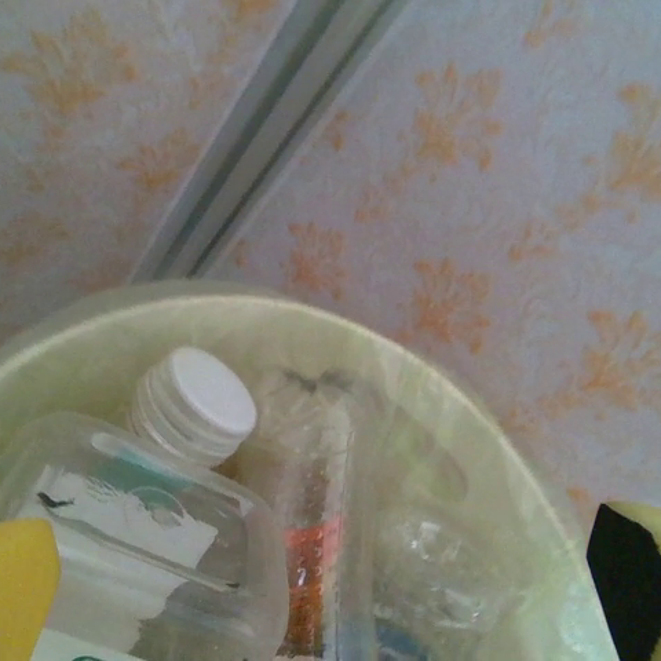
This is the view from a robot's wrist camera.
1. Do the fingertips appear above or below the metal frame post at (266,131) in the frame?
below
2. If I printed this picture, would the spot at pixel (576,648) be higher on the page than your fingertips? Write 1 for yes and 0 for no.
0
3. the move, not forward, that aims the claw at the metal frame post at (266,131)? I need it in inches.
left: 1.3 and up: 1.6
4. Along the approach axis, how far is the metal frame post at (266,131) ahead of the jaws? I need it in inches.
10.2
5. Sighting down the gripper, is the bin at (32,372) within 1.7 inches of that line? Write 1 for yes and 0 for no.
0
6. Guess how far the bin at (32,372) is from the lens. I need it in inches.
5.7
